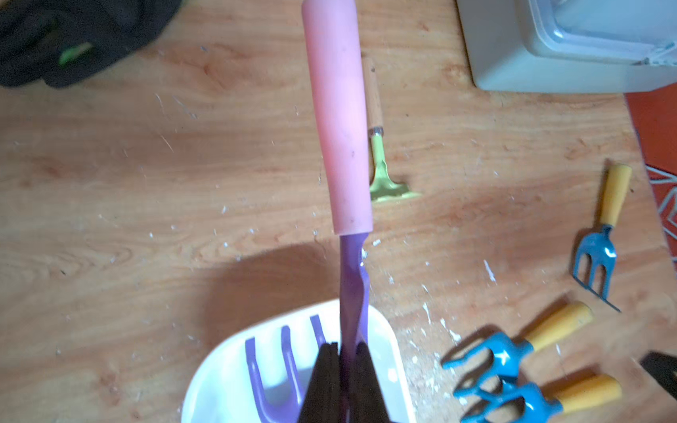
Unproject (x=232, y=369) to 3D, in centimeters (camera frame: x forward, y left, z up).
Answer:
(24.3, 9.5, -13.3)

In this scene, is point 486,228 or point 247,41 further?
point 486,228

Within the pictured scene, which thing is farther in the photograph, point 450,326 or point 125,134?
point 450,326

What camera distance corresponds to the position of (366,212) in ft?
0.315

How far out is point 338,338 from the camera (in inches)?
10.31

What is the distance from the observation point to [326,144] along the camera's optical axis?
0.096m

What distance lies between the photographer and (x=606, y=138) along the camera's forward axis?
1.457 ft

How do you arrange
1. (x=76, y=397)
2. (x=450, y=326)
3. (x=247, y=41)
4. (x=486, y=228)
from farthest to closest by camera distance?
(x=486, y=228), (x=450, y=326), (x=247, y=41), (x=76, y=397)

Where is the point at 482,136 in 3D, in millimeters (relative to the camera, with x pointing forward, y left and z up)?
(369, -202, 99)

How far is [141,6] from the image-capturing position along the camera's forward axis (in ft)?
0.830

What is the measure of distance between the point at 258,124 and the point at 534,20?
306mm

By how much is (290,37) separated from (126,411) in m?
0.375

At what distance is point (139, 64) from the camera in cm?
26.0

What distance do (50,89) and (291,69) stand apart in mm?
220

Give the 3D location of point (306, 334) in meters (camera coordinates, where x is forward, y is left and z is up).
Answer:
(0.264, 0.031, -0.112)

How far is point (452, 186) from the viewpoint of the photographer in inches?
13.53

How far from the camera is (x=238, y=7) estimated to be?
297 mm

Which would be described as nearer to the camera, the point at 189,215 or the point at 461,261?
the point at 189,215

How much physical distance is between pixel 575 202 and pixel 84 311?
60.6 cm

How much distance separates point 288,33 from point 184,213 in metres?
0.223

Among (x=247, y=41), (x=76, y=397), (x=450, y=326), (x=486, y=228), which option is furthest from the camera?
(x=486, y=228)

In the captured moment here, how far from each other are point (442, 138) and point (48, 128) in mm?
409

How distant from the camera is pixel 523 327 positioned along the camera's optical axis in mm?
346
